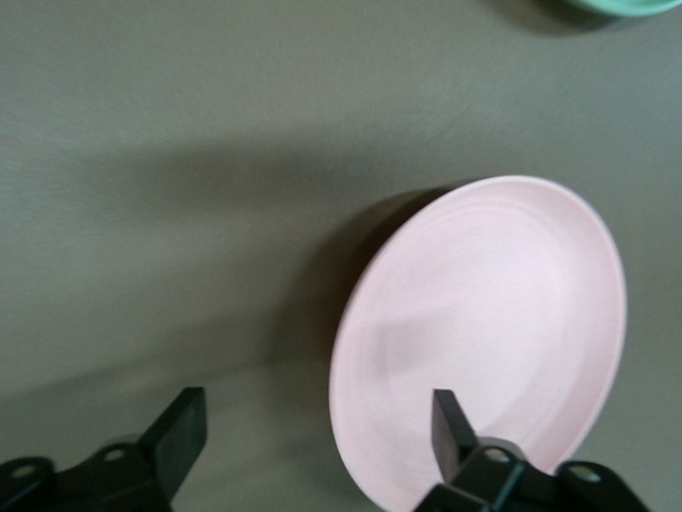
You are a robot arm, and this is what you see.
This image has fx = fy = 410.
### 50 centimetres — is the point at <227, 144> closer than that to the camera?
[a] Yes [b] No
a

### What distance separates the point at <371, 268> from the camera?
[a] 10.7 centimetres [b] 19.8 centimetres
b

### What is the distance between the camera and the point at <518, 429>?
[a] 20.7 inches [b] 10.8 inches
b

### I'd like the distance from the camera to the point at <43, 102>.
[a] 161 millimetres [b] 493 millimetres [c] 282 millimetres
a

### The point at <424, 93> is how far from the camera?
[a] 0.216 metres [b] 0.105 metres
a

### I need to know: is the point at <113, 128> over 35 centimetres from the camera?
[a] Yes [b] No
b

